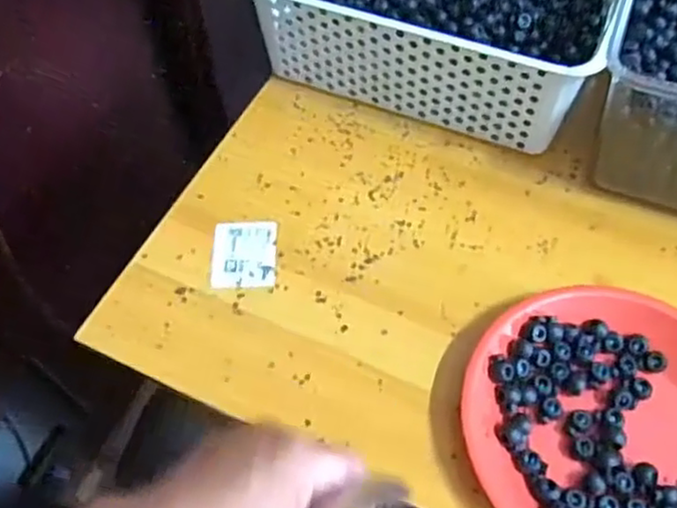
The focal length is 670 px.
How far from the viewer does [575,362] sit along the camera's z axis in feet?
1.55

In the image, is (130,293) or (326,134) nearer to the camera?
(130,293)

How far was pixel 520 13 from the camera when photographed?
0.57m

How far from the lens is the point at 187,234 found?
55.1cm

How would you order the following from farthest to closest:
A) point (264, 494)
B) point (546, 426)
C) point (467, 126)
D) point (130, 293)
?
point (467, 126) → point (130, 293) → point (546, 426) → point (264, 494)

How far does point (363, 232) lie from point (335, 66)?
0.16 m

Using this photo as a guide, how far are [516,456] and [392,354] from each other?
0.354 ft

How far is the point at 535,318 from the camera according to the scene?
1.572 ft

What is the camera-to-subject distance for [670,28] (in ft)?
1.82

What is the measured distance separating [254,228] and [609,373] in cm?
28.9

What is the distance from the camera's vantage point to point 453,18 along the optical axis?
0.57 meters

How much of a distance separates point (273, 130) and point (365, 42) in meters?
0.12

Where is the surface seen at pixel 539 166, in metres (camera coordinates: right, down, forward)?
(0.174, -0.076, 0.580)

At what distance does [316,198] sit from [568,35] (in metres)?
0.26

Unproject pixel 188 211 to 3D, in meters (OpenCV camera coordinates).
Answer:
(-0.126, -0.036, 0.561)

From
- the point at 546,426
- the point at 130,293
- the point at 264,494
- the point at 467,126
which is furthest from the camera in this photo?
the point at 467,126

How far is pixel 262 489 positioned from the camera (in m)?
0.34

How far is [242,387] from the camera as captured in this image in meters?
0.48

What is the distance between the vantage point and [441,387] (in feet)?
1.56

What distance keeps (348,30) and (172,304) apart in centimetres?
26.2

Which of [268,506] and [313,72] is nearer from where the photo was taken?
[268,506]

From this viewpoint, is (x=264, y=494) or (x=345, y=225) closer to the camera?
(x=264, y=494)

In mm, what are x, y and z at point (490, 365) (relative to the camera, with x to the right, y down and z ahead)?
(104, 76, 462)
